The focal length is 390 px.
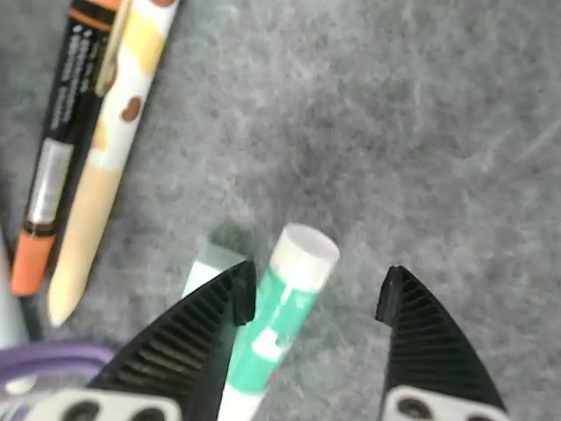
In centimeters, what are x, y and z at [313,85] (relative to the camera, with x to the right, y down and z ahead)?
(0.8, -4.0, 12.7)

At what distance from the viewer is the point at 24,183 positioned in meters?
0.140

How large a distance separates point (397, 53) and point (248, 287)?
0.087 metres

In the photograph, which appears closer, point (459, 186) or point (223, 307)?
point (223, 307)

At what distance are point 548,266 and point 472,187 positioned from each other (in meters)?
0.042

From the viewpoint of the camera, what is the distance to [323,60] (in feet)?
0.411

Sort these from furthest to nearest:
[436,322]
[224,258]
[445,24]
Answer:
[224,258]
[445,24]
[436,322]

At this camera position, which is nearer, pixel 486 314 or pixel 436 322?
pixel 436 322

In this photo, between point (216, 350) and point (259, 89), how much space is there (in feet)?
0.264

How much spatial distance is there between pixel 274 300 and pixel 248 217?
0.031 metres

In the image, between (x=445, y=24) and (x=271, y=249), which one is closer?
(x=445, y=24)

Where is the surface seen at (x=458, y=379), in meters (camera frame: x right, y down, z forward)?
(0.035, 0.035, 0.082)

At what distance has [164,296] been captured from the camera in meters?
0.151

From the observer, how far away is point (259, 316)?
0.133 m

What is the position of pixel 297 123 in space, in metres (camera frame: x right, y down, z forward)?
(0.003, -0.029, 0.131)

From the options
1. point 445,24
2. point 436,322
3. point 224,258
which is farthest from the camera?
point 224,258

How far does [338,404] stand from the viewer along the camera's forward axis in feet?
0.541

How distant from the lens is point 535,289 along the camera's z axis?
146 millimetres

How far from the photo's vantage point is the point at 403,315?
104 mm

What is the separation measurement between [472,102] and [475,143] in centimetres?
1.3

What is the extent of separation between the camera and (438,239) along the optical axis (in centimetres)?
14.2

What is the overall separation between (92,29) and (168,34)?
0.072 ft

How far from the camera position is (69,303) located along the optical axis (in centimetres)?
14.6
